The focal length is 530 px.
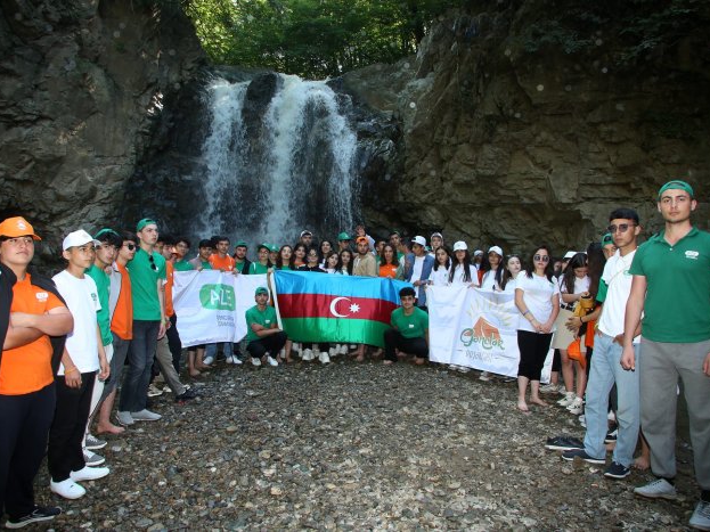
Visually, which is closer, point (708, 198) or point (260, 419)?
point (260, 419)

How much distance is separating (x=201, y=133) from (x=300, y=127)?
12.7 ft

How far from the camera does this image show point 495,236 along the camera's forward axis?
17.1 m

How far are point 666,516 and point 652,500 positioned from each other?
0.24m

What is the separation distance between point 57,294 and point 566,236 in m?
14.8

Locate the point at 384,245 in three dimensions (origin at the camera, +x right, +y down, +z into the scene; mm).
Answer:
(597, -416, 10794)

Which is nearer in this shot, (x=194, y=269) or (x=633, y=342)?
(x=633, y=342)

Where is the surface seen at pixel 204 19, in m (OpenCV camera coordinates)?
(-8.03, -13.13, 28.12)

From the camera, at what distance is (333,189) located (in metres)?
18.8

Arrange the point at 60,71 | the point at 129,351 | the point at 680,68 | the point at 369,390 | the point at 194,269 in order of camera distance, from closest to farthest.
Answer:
the point at 129,351
the point at 369,390
the point at 194,269
the point at 680,68
the point at 60,71

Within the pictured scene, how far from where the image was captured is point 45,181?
17.6 meters

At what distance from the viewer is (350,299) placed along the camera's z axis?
9.36 metres

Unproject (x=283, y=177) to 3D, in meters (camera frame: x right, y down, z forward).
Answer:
(-2.64, -3.25, 19.37)

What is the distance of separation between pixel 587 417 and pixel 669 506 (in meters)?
0.98

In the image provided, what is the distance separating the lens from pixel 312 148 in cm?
1951

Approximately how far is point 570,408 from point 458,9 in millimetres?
14978

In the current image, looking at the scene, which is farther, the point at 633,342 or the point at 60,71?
the point at 60,71

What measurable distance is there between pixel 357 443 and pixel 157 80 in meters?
19.2

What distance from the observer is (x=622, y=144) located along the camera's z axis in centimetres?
1458

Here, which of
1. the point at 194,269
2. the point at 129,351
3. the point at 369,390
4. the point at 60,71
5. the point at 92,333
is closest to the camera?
the point at 92,333

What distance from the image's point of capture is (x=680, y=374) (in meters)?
4.09

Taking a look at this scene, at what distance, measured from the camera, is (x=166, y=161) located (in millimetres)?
20232

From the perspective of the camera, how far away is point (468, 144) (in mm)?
16665
